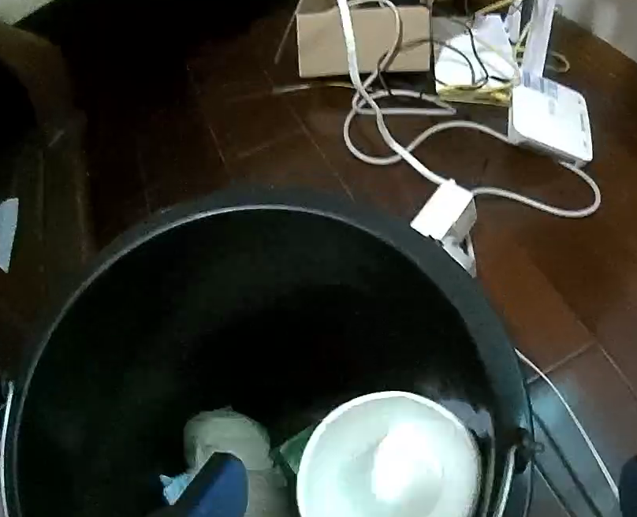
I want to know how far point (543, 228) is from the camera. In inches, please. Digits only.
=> 19.8
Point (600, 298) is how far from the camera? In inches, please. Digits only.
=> 17.3
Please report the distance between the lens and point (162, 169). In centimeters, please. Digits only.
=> 68.6
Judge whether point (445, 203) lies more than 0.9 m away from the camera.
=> no
